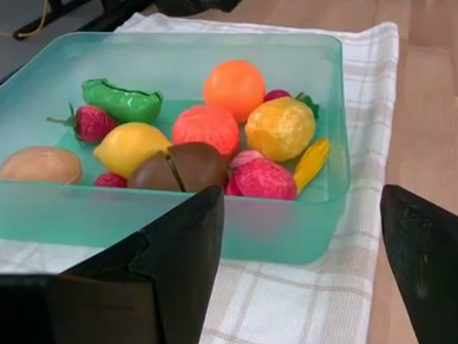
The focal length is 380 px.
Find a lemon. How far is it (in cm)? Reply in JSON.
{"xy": [136, 140], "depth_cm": 27.4}
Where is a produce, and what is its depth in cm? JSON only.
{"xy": [38, 163], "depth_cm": 25.6}
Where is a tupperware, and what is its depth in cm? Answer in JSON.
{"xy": [83, 215], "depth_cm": 22.0}
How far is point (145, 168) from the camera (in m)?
0.243
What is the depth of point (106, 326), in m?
0.047
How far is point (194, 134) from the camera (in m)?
0.284
